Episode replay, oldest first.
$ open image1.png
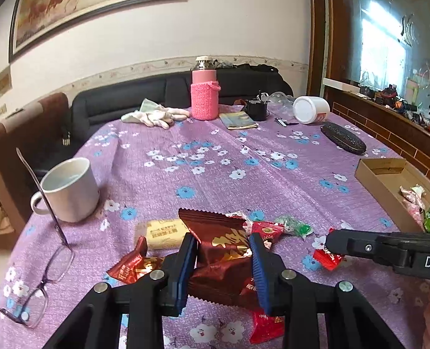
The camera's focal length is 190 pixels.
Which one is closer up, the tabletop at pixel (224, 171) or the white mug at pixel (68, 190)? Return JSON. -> {"estimate": "white mug"}
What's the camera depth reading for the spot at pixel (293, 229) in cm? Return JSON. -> {"estimate_cm": 19.3}
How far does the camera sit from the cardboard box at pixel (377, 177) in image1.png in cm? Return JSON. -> {"estimate_cm": 23.2}
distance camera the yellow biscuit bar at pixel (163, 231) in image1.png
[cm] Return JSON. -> {"estimate_cm": 19.6}
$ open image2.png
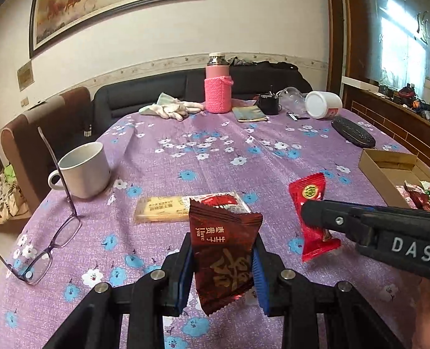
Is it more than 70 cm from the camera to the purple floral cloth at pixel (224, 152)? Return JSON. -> {"estimate": false}
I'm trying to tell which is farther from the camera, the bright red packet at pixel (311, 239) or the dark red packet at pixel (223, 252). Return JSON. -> {"estimate": "bright red packet"}
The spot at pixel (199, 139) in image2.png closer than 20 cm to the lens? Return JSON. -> {"estimate": false}
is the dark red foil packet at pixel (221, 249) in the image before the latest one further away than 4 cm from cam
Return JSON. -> {"estimate": true}
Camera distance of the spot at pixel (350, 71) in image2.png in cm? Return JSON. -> {"estimate_cm": 105.8}
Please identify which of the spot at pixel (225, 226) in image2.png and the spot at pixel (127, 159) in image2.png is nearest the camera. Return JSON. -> {"estimate": "spot at pixel (225, 226) in image2.png"}
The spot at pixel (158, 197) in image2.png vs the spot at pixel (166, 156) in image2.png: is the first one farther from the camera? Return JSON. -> {"estimate": false}
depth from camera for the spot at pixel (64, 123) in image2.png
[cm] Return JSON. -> {"estimate_cm": 108.7}
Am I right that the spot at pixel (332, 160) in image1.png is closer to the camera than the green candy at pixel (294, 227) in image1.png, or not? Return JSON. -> {"estimate": false}
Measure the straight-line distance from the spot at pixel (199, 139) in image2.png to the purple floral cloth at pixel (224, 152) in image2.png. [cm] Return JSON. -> {"estimate_cm": 8.9}
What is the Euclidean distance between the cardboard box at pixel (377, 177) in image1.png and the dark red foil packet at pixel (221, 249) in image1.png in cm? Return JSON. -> {"estimate_cm": 29.5}
